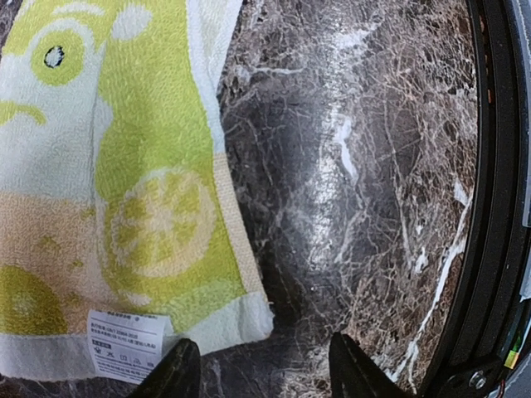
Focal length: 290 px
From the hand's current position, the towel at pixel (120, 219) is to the left.
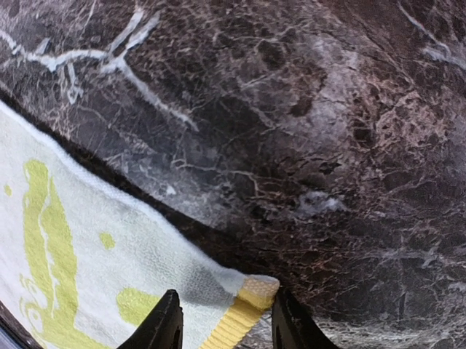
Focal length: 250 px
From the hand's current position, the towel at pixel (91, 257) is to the left.
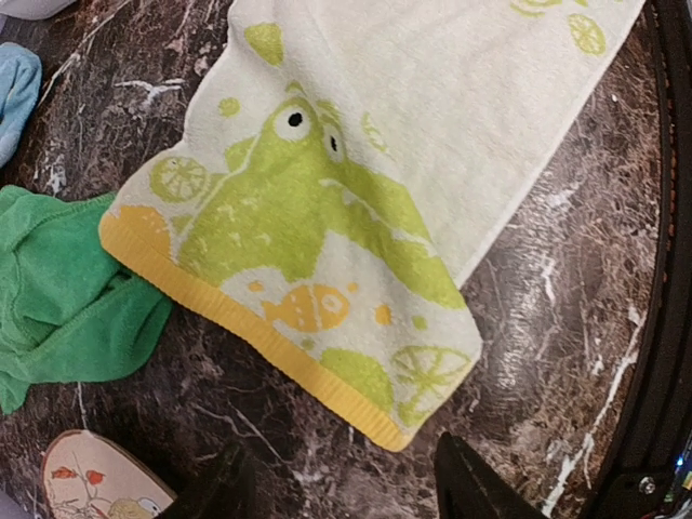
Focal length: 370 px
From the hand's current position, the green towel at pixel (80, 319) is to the left.
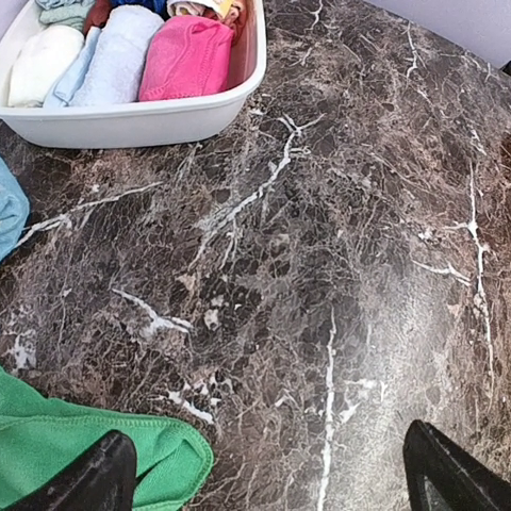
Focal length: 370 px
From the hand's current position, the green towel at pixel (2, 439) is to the left.
